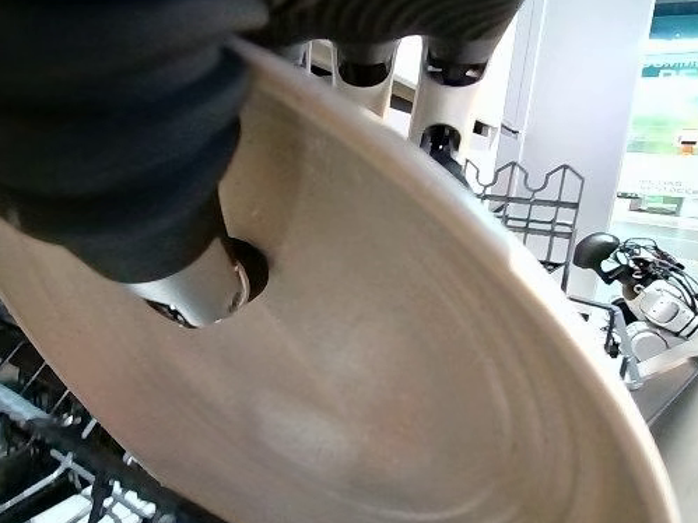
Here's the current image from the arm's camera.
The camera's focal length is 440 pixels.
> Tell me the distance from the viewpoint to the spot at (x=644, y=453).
Maybe 8.7 centimetres.
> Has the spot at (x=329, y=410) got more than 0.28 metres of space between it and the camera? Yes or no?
No.
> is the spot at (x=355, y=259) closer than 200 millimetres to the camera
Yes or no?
Yes.
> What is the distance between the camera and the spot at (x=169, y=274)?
Estimated at 7.6 centimetres.
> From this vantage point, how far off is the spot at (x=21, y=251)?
Maybe 14.5 centimetres.
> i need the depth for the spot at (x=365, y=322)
11.6 centimetres or so.
